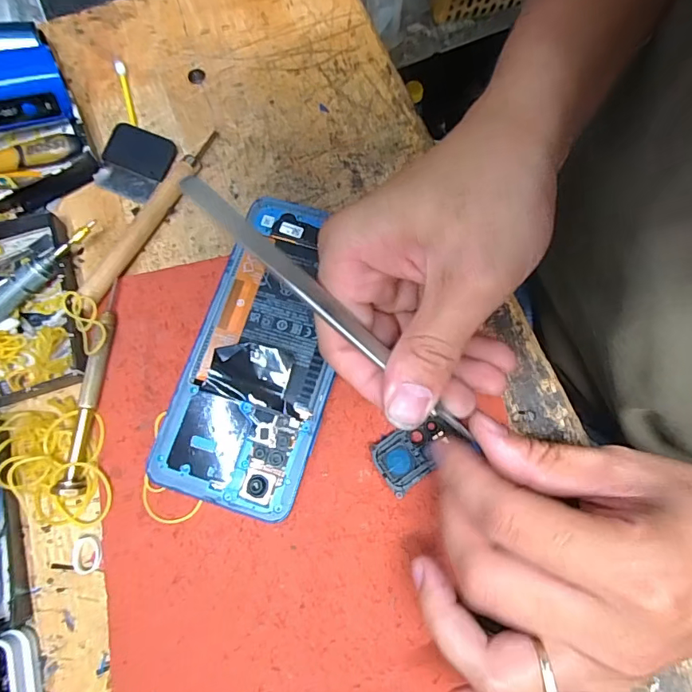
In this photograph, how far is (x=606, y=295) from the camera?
26.7cm

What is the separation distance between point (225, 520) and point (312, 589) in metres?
0.05

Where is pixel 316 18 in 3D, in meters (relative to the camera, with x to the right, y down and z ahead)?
(-0.019, -0.209, 0.296)

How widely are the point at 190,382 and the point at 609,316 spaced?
0.781 feet

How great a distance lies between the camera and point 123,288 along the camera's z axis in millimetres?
250

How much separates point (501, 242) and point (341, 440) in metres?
0.12

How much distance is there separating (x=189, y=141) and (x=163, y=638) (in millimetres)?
263

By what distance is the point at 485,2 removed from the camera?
487 millimetres

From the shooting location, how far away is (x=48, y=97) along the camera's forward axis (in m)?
0.26

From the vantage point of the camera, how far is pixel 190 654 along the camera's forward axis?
20.6cm

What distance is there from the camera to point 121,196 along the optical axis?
0.27 meters

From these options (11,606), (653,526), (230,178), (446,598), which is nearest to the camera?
(653,526)

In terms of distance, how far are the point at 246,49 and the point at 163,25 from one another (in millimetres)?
58

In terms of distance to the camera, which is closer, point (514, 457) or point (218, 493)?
point (514, 457)

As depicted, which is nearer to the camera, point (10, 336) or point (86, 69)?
point (10, 336)

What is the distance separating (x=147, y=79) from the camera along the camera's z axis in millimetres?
290

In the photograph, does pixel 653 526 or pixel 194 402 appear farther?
pixel 194 402

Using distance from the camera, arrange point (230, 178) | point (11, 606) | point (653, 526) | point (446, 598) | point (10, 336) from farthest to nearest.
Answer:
point (230, 178)
point (10, 336)
point (11, 606)
point (446, 598)
point (653, 526)

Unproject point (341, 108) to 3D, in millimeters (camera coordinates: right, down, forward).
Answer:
(-3, -144, 280)

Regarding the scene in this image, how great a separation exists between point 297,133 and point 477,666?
27.6 centimetres

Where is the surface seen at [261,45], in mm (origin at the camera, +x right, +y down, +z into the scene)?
(-54, -190, 293)

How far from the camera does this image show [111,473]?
0.740 feet

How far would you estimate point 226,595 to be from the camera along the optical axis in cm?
21.1
